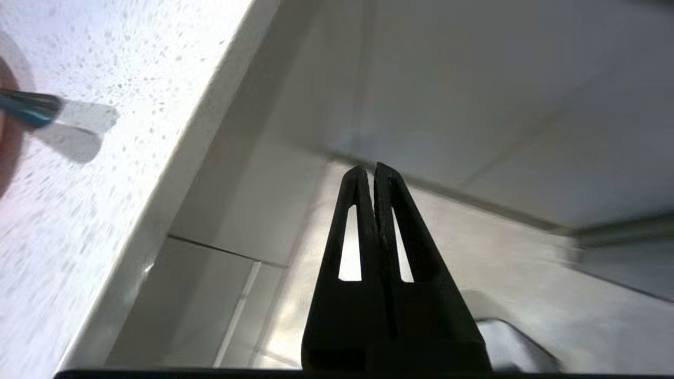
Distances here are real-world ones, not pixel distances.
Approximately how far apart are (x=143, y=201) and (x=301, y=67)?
347 mm

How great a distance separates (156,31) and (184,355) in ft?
1.39

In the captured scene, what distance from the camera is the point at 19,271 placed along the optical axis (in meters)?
0.22

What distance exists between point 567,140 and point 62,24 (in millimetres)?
749

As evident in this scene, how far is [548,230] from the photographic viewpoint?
1053mm

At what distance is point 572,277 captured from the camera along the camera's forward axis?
103.6 cm

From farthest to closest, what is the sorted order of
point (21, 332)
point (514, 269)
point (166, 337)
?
point (514, 269)
point (166, 337)
point (21, 332)

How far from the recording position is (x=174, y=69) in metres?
0.27

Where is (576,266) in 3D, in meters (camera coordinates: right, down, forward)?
(0.747, 0.223, 1.040)

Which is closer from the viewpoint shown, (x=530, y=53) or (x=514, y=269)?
(x=530, y=53)

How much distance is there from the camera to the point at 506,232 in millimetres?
1051

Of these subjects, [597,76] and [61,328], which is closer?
[61,328]

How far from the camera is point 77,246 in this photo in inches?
8.93

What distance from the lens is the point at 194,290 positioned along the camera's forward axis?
17.40 inches

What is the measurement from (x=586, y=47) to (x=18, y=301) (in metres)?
0.62

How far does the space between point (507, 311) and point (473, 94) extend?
0.74 meters

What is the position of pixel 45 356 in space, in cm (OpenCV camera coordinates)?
(-17.6, 9.9, 20.8)

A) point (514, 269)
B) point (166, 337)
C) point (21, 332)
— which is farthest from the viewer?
point (514, 269)

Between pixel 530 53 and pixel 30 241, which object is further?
pixel 530 53

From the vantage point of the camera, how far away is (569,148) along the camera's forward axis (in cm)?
65.0

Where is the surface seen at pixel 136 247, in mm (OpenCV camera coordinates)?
(-140, 37, 240)

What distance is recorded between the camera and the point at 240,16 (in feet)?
0.92

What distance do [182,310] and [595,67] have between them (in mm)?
631
